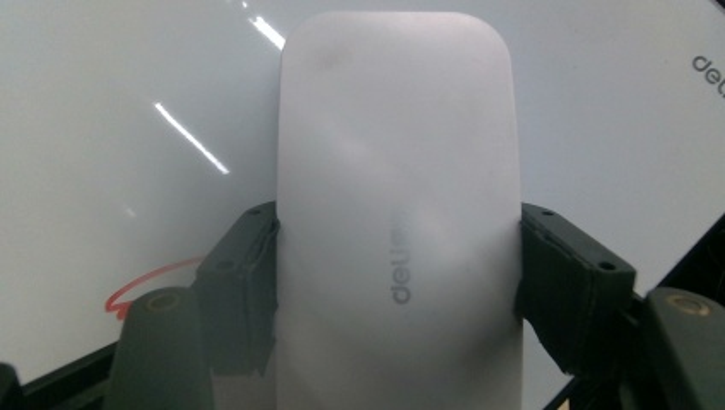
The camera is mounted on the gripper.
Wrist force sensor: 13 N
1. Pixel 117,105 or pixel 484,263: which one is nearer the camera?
pixel 484,263
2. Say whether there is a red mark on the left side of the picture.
Yes, there is.
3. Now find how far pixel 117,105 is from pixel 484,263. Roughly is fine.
12 cm
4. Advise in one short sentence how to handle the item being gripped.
Hold it firmly but gently by its two long sides so it doesn't slip or get scratched.
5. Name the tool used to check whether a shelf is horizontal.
A spirit level
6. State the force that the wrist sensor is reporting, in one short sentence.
The wrist sensor is reporting a force of 13 N.
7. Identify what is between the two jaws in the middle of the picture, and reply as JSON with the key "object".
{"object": "white rounded rectangular block, likely a whiteboard eraser"}
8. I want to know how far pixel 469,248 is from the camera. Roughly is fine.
9 cm
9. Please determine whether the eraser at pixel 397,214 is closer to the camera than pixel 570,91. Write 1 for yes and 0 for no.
1
